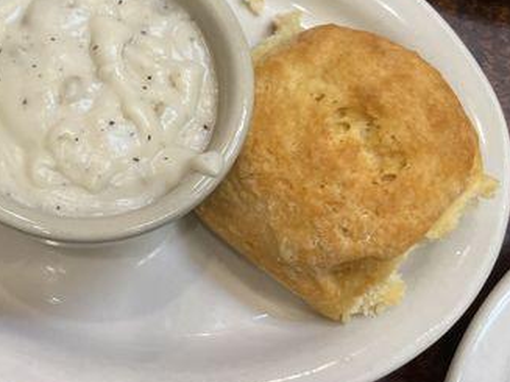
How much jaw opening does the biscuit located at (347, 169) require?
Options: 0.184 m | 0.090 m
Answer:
0.090 m
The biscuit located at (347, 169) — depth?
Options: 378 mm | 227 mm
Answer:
378 mm
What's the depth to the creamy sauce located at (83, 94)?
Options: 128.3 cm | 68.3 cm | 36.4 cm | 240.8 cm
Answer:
36.4 cm
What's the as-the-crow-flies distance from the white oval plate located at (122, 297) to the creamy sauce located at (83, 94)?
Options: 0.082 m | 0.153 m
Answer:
0.082 m
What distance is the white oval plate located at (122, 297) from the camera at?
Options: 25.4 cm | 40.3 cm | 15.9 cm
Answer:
40.3 cm
